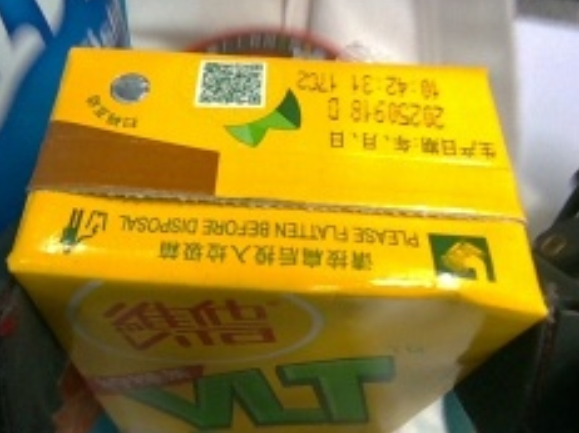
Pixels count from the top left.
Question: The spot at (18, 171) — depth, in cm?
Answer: About 8.9 cm

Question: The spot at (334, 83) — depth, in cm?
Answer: About 8.0 cm

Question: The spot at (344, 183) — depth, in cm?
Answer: About 7.1 cm

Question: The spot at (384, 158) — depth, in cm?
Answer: About 7.4 cm

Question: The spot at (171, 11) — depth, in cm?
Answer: About 19.4 cm

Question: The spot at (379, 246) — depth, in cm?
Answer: About 6.8 cm

